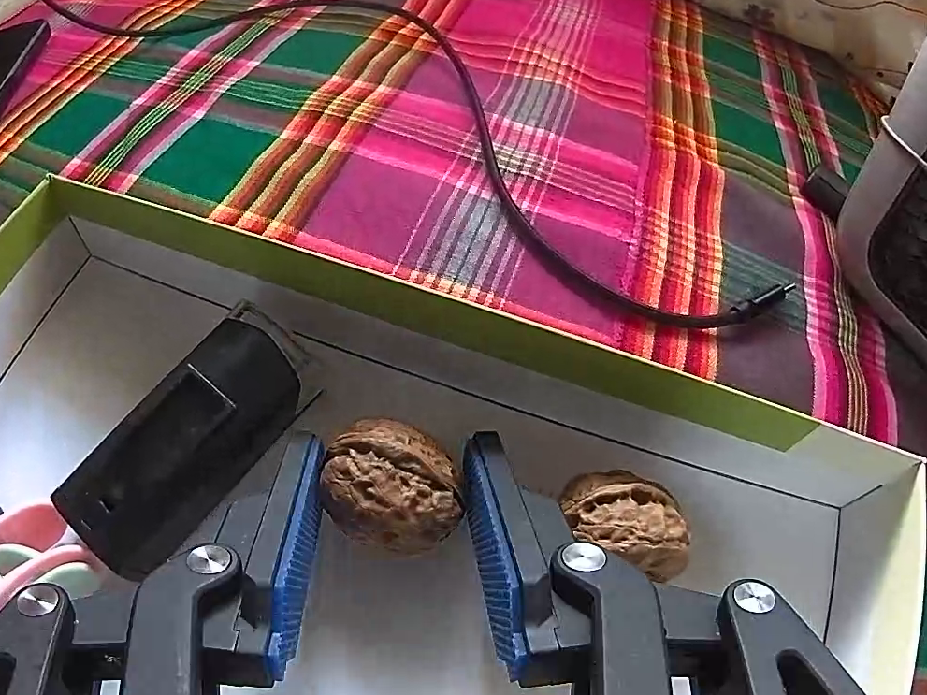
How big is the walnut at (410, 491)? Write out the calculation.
Physical size ≈ 2.8 cm
Edge pixels: (324, 466), (462, 506)
Size in the image = √((462 - 324)² + (506 - 466)²) = 144 px
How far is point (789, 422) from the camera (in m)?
0.10
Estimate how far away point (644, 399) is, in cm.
11.3
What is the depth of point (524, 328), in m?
0.11
